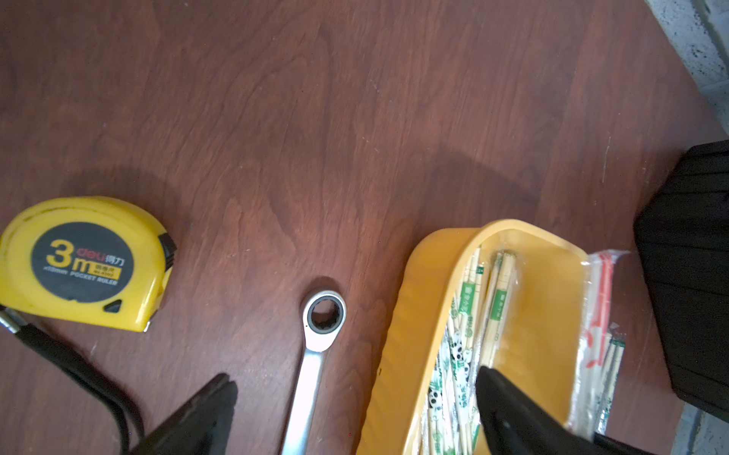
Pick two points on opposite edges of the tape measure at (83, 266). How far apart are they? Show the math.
Real span ~ 5.4 cm
Edge pixels: (75, 320), (95, 197)
Apparent span = sqrt((95 - 75)**2 + (320 - 197)**2) = 125 px
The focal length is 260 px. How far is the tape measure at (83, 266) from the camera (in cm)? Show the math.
Depth = focal length * real span / apparent span = 260 * 5.4 / 125 = 11.2 cm
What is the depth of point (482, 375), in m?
0.09
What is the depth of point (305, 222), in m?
0.17
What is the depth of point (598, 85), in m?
0.29
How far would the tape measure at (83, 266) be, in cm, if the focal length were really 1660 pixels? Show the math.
Depth = focal length * real span / apparent span = 1660 * 5.4 / 125 = 71.7 cm
